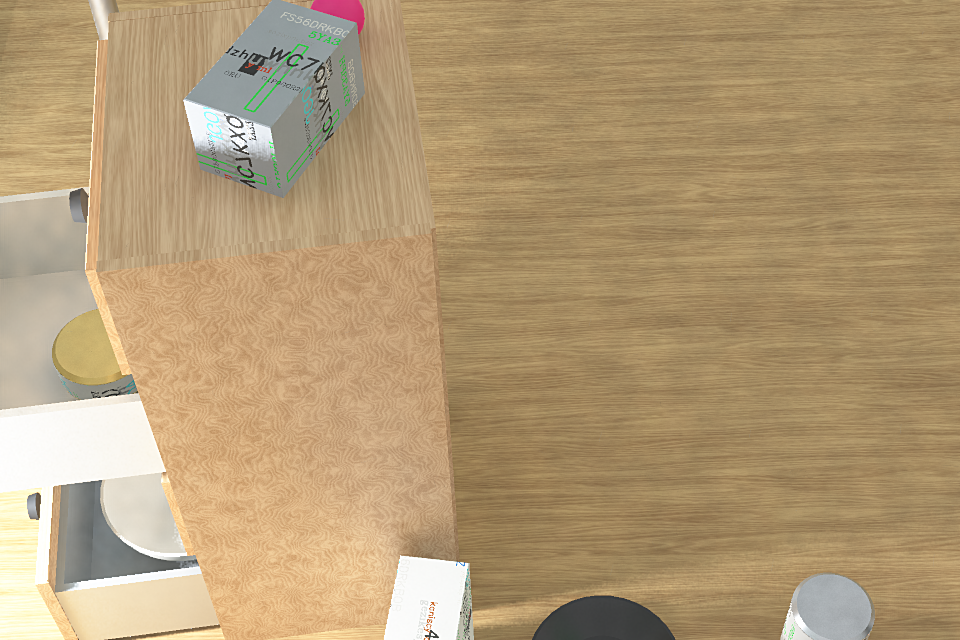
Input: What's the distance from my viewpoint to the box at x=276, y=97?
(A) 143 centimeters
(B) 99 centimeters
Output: (B)
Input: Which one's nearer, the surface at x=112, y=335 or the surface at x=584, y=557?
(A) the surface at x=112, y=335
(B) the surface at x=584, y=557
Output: (A)
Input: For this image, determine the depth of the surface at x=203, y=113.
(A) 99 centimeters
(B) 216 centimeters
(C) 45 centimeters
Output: (A)
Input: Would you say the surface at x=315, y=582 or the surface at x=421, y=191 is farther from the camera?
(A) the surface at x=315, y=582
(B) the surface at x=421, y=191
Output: (A)
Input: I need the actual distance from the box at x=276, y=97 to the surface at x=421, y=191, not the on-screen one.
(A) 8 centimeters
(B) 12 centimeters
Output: (B)
